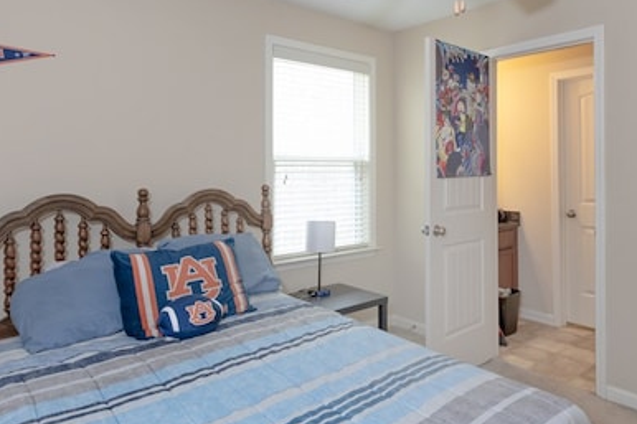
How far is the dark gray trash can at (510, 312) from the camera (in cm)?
385.0
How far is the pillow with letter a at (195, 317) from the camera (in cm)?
201.2
